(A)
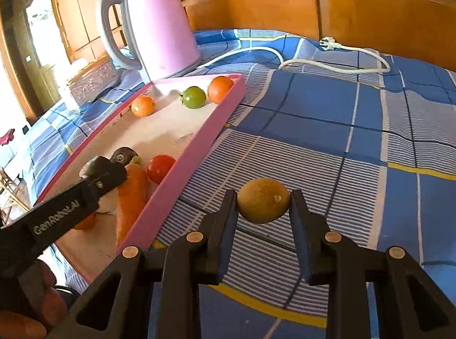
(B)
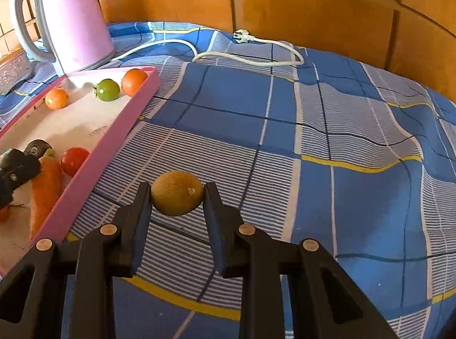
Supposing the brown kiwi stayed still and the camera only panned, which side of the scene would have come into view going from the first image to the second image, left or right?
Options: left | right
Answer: right
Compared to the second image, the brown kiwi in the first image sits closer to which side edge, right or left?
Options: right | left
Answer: right
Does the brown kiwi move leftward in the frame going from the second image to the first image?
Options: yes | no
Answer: no
